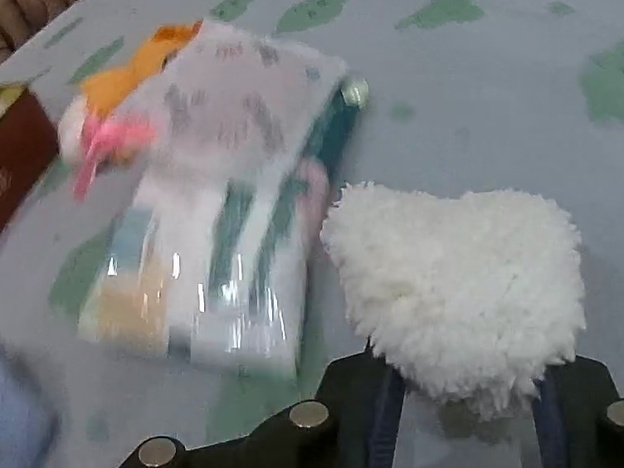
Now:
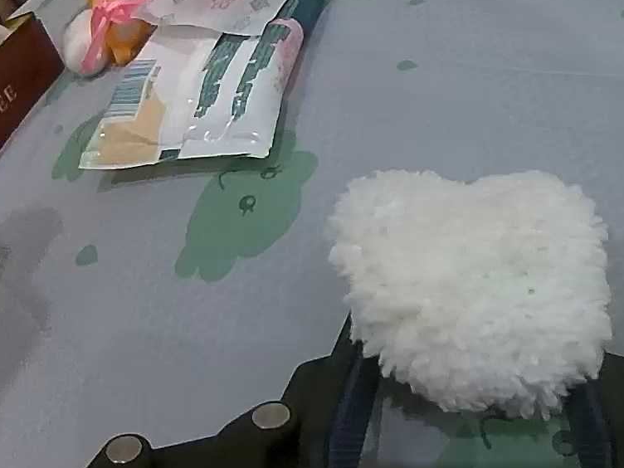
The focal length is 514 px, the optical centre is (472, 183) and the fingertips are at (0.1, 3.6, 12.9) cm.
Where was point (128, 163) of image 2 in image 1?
[132, 349]
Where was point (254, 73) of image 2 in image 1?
[271, 250]
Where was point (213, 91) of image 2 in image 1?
[224, 273]
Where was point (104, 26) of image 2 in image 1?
[95, 150]
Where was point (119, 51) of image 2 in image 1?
[118, 156]
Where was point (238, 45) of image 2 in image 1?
[250, 206]
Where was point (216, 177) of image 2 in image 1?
[234, 378]
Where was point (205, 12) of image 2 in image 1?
[210, 151]
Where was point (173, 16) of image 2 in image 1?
[173, 151]
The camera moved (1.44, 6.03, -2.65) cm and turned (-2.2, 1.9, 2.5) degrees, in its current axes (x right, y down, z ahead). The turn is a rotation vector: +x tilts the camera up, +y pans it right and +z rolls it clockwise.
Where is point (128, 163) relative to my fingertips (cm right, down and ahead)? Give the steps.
Same point in image 1: (132, 349)
Lens distortion: too large to triangulate
Depth ≈ 16.4 cm
Right of the camera ≈ -13.1 cm
Down from the camera ≈ -0.7 cm
Offset = (right, down, depth) − fingertips = (-13.1, -0.7, 16.4) − (0.1, 3.6, 12.9) = (-13.2, -4.3, 3.5) cm
Would closing now pinch that exact spot? no
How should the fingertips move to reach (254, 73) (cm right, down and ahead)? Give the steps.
Same point in image 1: (271, 250)
Lens distortion: too large to triangulate
Depth ≈ 17.7 cm
Right of the camera ≈ -8.2 cm
Down from the camera ≈ -4.1 cm
Offset = (right, down, depth) − fingertips = (-8.2, -4.1, 17.7) − (0.1, 3.6, 12.9) = (-8.3, -7.7, 4.8) cm
Would closing now pinch that exact spot? no
